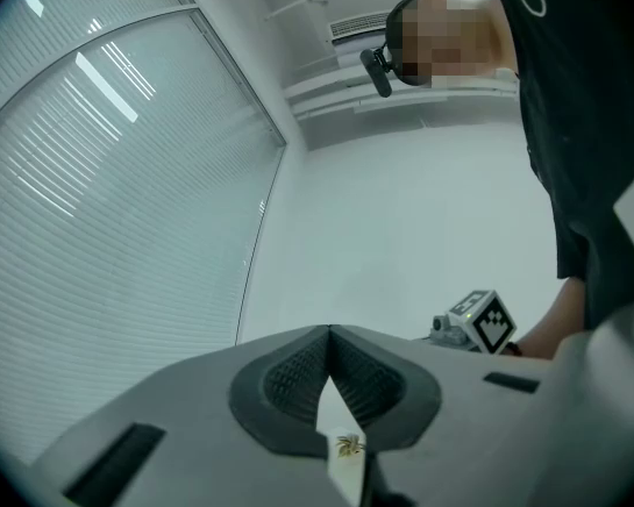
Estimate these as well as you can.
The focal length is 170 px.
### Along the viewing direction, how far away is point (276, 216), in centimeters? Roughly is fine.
Close to 103 cm.

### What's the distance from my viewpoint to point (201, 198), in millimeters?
Depth: 616 mm.

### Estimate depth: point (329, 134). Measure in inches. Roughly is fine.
Estimated at 56 in.

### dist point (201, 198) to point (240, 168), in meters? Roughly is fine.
My estimate is 0.29 m.

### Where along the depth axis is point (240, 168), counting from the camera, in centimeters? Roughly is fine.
It's about 80 cm away.

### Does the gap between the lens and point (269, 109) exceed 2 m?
no

